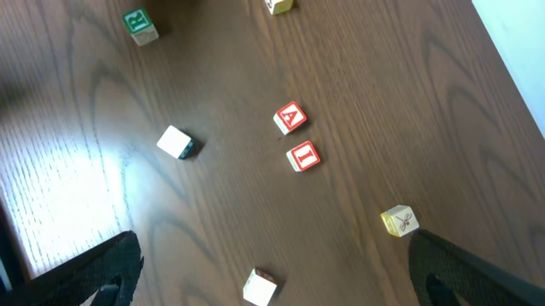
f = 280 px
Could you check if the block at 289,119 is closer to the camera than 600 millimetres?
Yes.
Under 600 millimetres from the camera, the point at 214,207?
Yes.
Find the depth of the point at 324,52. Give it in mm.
403 millimetres.
